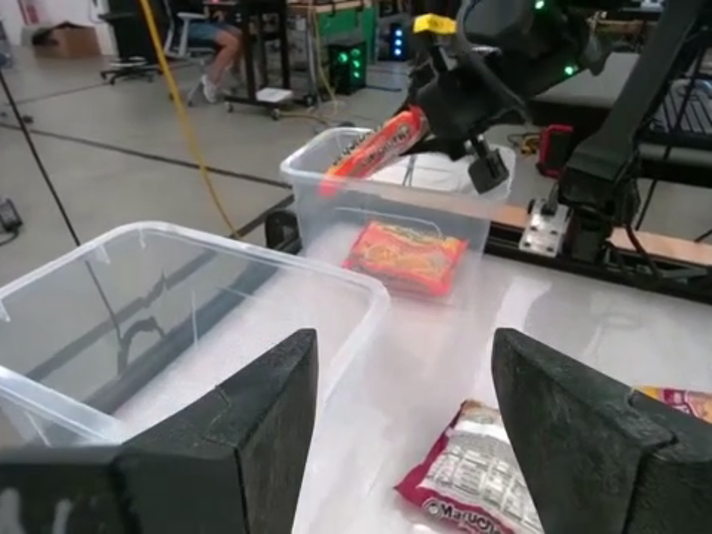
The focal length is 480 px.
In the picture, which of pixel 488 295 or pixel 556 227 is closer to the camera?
pixel 488 295

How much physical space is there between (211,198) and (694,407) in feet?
8.808

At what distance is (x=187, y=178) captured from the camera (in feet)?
9.861

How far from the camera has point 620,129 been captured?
1.808ft

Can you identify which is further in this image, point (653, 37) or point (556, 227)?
point (556, 227)

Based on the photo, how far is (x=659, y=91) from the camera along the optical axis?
0.532 meters

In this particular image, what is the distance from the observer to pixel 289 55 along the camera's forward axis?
176.08 inches

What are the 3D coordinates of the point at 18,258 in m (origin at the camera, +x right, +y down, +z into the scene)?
(-1.544, -0.037, 2.200)

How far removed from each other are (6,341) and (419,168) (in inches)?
17.58

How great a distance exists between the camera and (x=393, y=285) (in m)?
0.573

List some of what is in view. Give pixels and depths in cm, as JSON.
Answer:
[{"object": "orange-red packet", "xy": [374, 146], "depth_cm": 50.9}]

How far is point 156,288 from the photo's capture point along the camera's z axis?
1.448 feet

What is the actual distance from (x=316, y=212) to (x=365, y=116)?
3.709 meters

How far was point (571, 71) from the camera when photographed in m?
0.400

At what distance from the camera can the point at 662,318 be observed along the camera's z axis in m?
0.549

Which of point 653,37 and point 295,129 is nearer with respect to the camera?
point 653,37

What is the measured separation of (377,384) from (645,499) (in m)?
0.413

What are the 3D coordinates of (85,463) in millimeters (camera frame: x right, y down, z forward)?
(-20, 14, 35)
